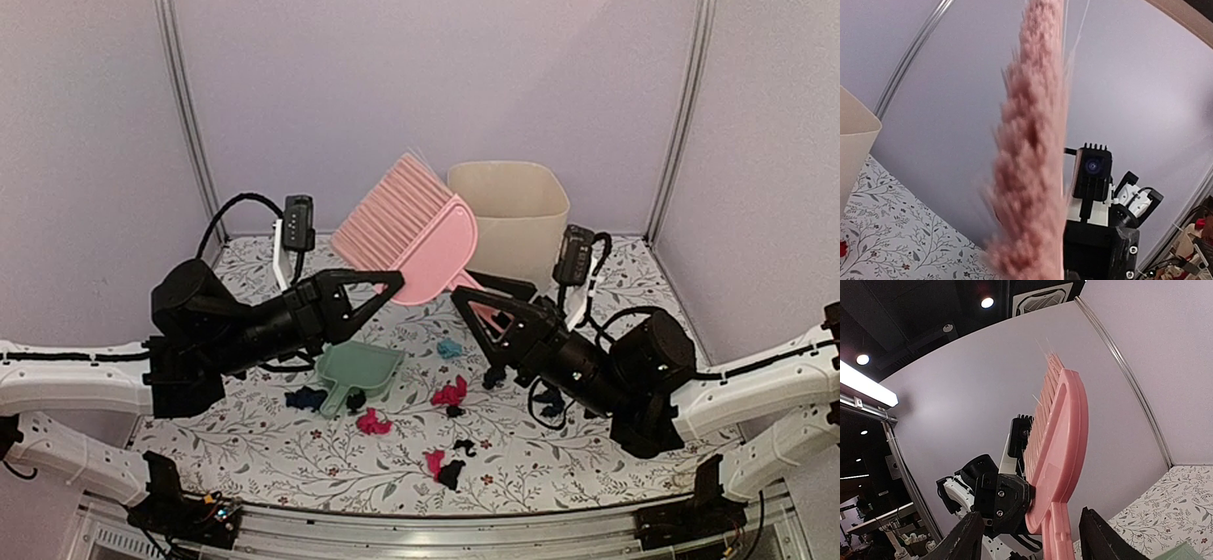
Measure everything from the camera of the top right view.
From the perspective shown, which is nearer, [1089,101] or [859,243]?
[859,243]

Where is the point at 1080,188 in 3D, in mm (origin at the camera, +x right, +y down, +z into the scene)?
(52, 47, 239)

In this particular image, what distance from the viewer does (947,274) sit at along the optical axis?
53.1cm

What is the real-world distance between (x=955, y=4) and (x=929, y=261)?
0.79 m

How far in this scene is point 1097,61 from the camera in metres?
0.71

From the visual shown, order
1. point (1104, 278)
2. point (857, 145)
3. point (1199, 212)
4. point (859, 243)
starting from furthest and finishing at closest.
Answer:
point (1199, 212), point (859, 243), point (857, 145), point (1104, 278)

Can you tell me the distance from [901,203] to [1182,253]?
884 mm

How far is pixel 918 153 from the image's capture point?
811mm

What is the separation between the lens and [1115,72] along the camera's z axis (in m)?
0.70

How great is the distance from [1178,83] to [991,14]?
0.62 meters

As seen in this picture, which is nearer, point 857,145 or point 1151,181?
point 857,145

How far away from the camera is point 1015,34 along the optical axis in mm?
755

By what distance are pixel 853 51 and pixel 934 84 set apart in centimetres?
29.0

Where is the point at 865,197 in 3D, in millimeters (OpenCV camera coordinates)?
(-426, 145, 579)

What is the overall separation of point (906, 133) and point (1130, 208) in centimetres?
72.6

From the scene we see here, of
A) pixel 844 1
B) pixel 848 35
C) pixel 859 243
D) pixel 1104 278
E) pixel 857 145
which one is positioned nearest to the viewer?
pixel 1104 278

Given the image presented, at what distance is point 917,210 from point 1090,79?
631mm

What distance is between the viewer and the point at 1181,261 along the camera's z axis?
666mm

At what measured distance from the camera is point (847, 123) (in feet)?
1.34

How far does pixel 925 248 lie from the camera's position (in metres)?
0.57

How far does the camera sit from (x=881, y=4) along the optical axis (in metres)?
0.58

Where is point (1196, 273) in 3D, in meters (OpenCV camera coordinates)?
(0.589, 0.466, 0.678)

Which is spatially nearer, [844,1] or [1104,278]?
[1104,278]
